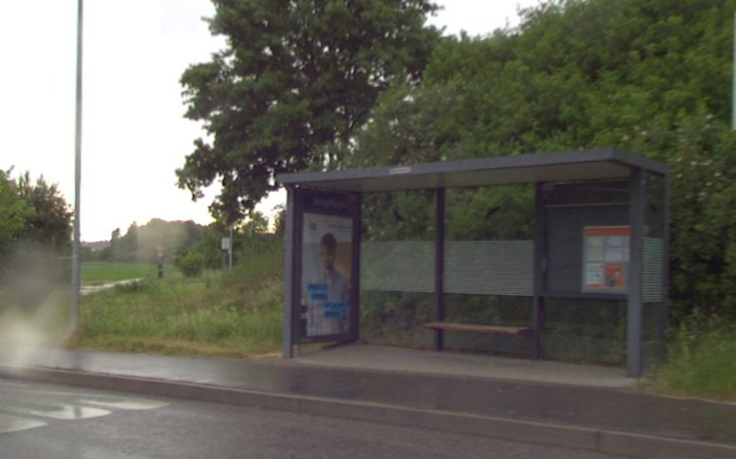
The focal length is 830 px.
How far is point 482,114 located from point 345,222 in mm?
3273

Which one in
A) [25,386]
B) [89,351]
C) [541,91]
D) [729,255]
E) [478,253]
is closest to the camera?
[25,386]

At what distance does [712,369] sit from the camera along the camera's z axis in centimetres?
846

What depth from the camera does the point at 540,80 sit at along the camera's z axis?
13.2 meters

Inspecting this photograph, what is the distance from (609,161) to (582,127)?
3.32m

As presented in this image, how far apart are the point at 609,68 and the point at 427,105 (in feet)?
9.75

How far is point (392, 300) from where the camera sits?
13.2m

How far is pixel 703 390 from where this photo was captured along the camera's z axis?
8133 millimetres

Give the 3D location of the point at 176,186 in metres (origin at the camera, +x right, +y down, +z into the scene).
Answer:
(-4.88, -1.06, 20.87)

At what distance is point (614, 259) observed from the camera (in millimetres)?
10486

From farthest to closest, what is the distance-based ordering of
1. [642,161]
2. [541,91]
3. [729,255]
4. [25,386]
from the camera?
1. [541,91]
2. [729,255]
3. [25,386]
4. [642,161]

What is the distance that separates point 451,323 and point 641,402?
106 inches

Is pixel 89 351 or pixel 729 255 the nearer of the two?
pixel 729 255

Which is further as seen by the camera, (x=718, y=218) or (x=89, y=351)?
(x=89, y=351)

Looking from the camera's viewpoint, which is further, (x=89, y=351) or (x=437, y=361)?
(x=89, y=351)

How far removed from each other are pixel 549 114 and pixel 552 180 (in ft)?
9.39

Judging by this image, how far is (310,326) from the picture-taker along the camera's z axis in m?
11.7

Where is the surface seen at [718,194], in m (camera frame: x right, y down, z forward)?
(4.04, -0.38, 10.27)

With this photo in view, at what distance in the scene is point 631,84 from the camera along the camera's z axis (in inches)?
494

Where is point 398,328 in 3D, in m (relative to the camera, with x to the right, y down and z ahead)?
(0.46, 1.52, 13.21)

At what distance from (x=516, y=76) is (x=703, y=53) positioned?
3.29m

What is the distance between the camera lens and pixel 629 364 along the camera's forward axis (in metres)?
10.1

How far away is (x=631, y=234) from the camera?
1040 centimetres
